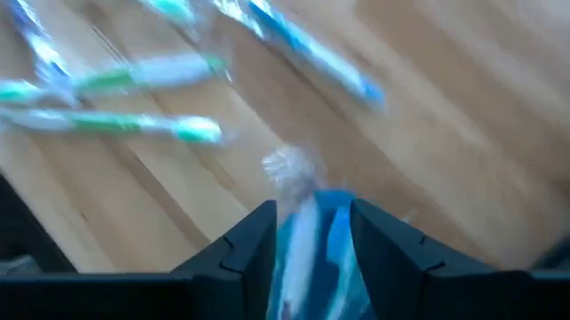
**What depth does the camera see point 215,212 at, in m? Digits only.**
0.209

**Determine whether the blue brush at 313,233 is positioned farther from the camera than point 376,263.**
Yep

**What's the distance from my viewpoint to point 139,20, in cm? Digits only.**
22.8

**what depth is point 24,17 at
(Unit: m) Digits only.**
0.244

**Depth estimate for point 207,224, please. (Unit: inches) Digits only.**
8.2

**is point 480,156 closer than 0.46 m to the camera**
Yep

